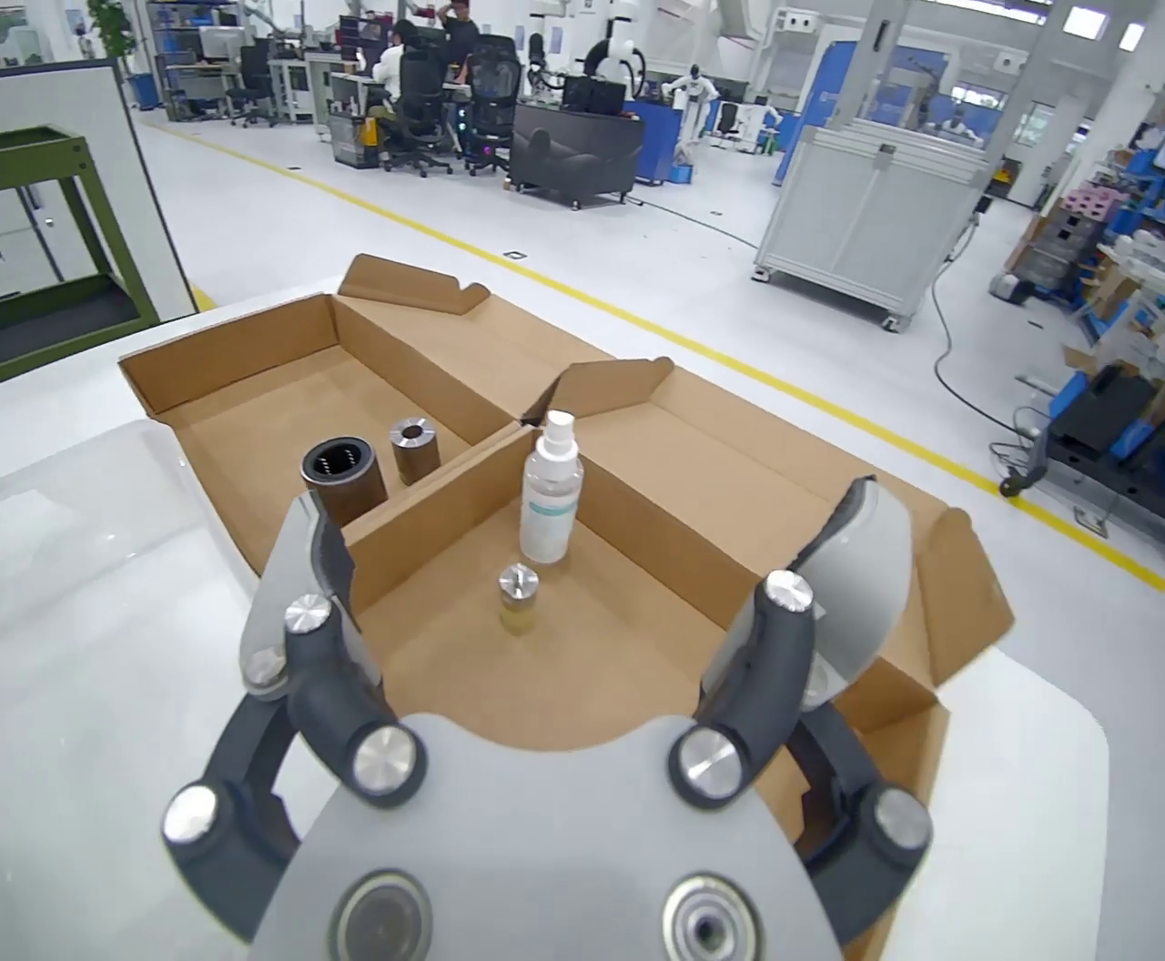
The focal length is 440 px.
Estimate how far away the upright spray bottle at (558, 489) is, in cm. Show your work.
Real span ≈ 3.9 cm
Edges: (523, 482), (580, 494)
Span in pixels = √((580 − 523)² + (494 − 482)²) = 58 px
Distance from the camera = focal length × real span / span in pixels = 440 × 3.9 / 58 = 29.6 cm
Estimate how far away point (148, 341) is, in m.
0.52
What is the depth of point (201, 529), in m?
0.35
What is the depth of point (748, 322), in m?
2.27
